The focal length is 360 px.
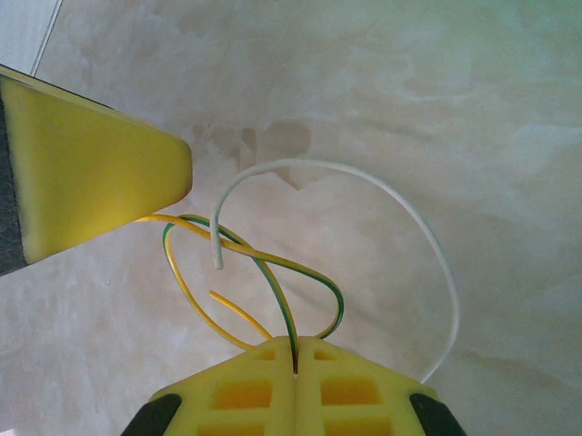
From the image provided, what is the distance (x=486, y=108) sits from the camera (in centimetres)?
10.7

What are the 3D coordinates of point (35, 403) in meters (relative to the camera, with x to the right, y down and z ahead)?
(-0.162, 0.115, 0.223)

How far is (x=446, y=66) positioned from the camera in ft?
0.383

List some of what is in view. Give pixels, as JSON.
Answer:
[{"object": "white cable", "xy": [361, 173]}, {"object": "yellow-green cable", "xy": [273, 263]}]

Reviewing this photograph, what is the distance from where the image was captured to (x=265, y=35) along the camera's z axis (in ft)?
0.554

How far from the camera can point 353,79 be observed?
136 millimetres

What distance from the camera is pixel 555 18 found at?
4.01 inches

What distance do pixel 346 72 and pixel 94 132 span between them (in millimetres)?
99

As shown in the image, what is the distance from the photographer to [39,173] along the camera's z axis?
6.7 centimetres

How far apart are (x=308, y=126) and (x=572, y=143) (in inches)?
3.38

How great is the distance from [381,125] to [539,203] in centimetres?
5.5

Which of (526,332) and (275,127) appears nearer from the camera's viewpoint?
(526,332)

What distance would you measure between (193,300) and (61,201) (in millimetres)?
98

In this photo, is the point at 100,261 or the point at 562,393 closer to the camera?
the point at 562,393

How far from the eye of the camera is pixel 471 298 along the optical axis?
0.100m

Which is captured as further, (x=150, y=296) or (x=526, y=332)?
(x=150, y=296)

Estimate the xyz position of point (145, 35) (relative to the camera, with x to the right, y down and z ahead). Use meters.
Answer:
(-0.097, -0.123, 0.234)

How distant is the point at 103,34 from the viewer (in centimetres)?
27.2
